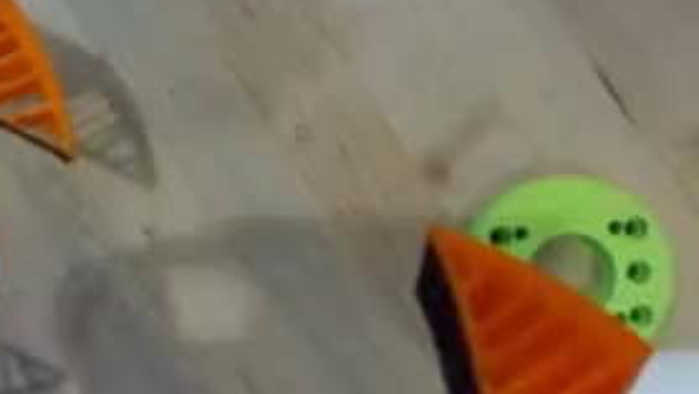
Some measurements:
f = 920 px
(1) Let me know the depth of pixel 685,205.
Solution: Estimated at 45.5 centimeters.
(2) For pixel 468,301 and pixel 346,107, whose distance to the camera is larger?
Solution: Pixel 346,107, I'd say.
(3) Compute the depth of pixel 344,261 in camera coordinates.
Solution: Around 43.6 centimeters.
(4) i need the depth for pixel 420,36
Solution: Close to 44.0 centimeters.
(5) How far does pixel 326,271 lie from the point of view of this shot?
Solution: Approximately 43.5 centimeters.
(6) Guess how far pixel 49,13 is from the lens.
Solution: About 42.0 centimeters.
